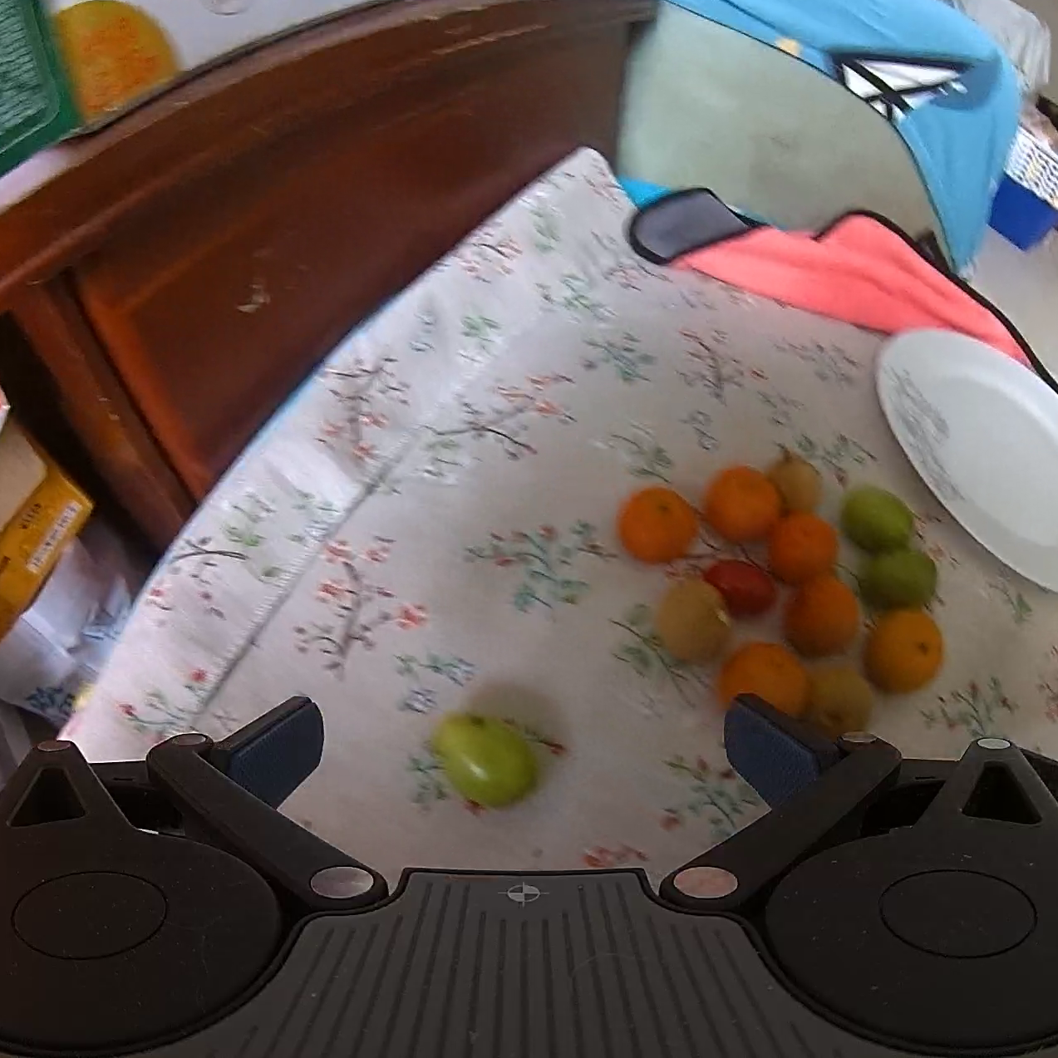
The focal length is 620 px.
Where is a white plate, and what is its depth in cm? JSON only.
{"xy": [992, 440], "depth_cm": 29.8}
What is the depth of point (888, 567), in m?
0.23
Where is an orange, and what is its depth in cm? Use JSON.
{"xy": [905, 651], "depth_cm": 20.5}
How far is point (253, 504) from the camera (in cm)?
24.2
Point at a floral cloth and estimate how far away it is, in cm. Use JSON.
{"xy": [406, 553], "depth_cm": 25.4}
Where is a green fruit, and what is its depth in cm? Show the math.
Pixel: (489, 763)
Endpoints: (446, 776), (523, 737)
Size in the image = sqrt((523 - 446)**2 + (776 - 737)**2) = 86 px
Actual size ~ 2.8 cm
Distance from the camera = focal length * actual size / size in the image = 620 * 2.8 / 86 = 20.2 cm
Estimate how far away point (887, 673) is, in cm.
21.0
